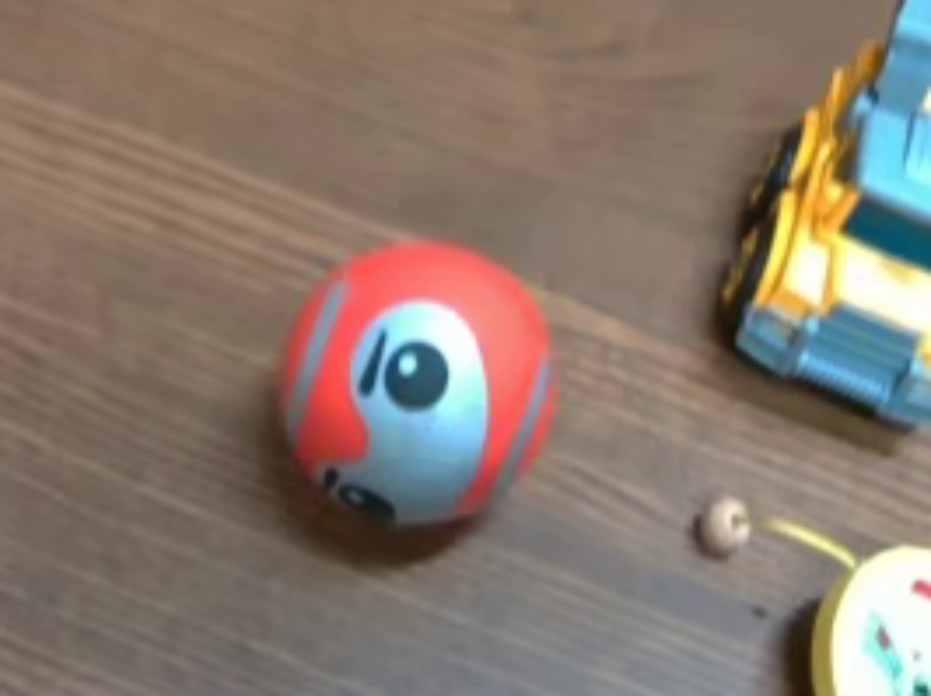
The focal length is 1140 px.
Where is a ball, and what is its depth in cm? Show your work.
Pixel: (421, 382)
Endpoints: (418, 243), (418, 522)
Apparent size = 522 - 243 = 279 px
True size ≈ 5.6 cm
Depth = focal length · true size / apparent size = 1140 · 5.6 / 279 = 22.9 cm
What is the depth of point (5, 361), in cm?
25.8
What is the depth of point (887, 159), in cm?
27.4
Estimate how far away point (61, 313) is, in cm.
27.0
